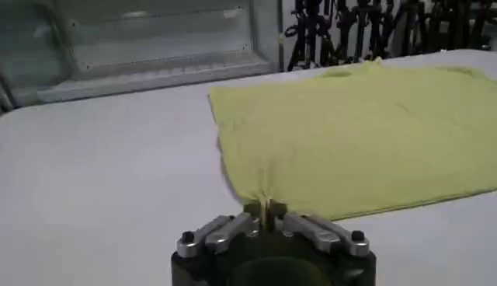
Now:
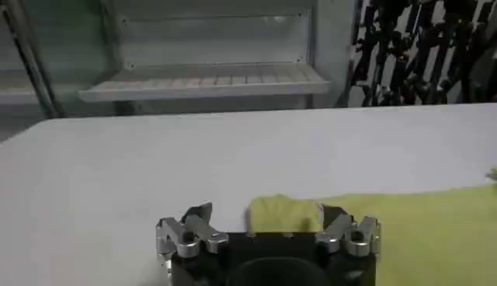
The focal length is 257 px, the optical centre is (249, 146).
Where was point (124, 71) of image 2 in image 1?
[80, 73]
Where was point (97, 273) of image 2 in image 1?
[91, 174]
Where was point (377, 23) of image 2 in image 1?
[305, 9]
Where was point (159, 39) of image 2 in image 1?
[111, 39]
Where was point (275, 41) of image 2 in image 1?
[220, 33]
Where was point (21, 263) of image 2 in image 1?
[37, 177]
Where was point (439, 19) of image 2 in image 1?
[353, 3]
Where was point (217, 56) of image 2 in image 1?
[169, 51]
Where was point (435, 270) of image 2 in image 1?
[297, 144]
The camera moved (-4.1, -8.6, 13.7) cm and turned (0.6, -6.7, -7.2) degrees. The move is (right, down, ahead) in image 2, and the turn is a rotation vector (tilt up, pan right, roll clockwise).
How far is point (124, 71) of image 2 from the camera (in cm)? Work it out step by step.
Same point in image 1: (80, 73)
Lens distortion: small
Corrected for the turn = (80, 73) rotated by (-0.6, 6.7, 7.2) degrees = (130, 63)
Parallax in y = 63 - 71 = -8 px, too small to triangulate
Depth: about 117.5 cm
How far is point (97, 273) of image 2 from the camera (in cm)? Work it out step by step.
Same point in image 1: (91, 174)
Lens distortion: small
Corrected for the turn = (91, 174) rotated by (-0.6, 6.7, 7.2) degrees = (127, 158)
Parallax in y = 158 - 273 = -115 px
Pixels from centre = 158 - 146 = 12 px
Depth = (focal length * move down - pixels from centre * move ahead) / parallax = (257 * (-8.6) - 12 * 13.7) / (-115) = (-2210.2 - 164.4) / (-115) = -2374.6 / (-115) = 20.6 cm
